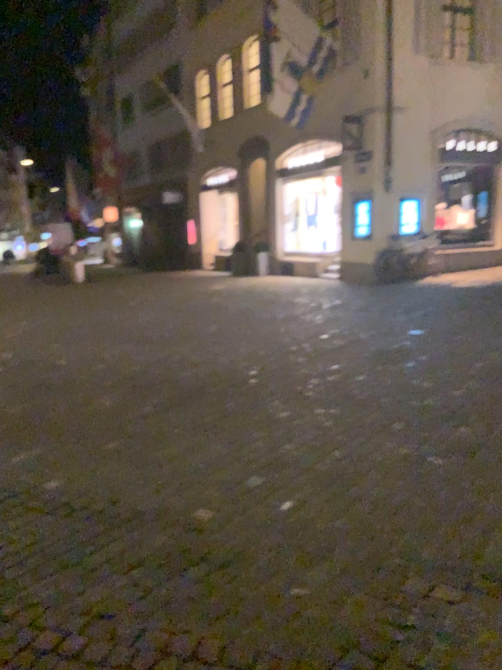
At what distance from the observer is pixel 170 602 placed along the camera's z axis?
2.32 m

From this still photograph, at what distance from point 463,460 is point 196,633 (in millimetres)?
2092

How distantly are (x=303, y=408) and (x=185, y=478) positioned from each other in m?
1.41

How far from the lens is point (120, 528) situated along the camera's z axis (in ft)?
9.52

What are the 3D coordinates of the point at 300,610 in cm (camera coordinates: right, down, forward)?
(20, 112, 224)

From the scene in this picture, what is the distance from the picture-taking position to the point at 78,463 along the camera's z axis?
3.72 metres

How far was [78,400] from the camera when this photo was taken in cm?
498

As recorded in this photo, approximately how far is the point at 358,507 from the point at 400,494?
0.94ft

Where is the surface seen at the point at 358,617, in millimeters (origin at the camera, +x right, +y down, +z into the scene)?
(419, 1122, 2189)

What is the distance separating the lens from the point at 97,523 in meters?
2.96

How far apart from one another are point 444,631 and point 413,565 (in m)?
0.41

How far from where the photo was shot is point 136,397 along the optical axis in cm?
498

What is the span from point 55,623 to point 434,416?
119 inches

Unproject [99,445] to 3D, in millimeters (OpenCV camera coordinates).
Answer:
(-1067, 830, 4004)

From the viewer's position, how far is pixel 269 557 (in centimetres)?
259

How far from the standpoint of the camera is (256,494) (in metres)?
3.19

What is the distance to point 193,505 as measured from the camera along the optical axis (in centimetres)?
311
